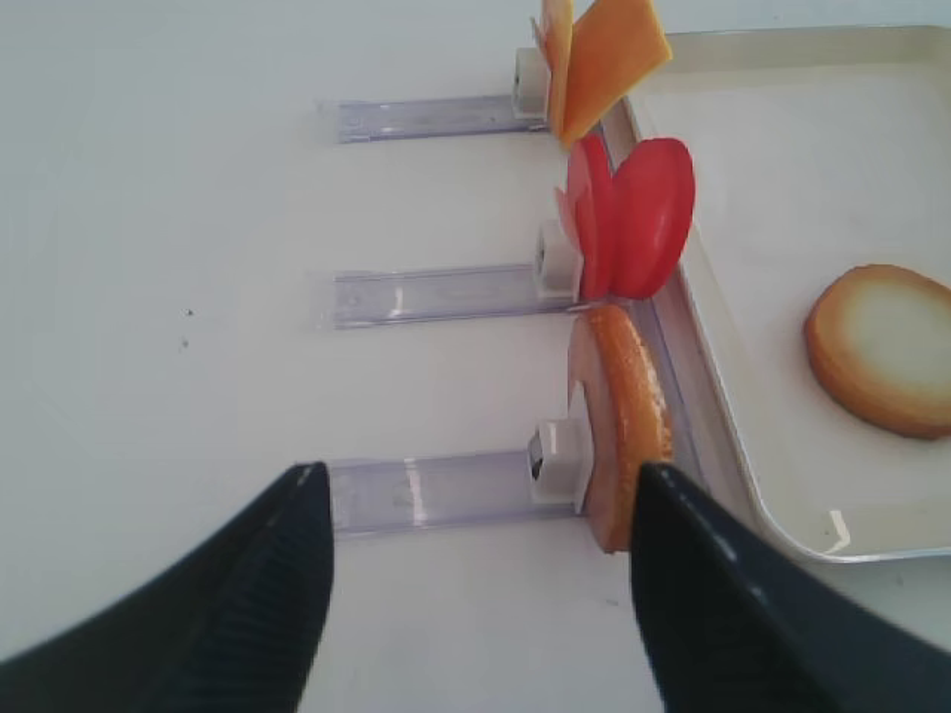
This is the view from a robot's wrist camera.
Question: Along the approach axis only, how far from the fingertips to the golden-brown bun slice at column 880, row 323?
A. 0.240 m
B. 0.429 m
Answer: A

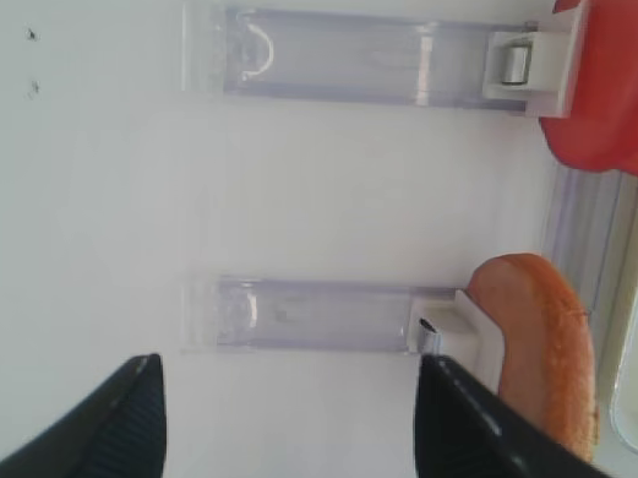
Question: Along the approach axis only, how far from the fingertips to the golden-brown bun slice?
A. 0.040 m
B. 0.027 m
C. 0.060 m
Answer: C

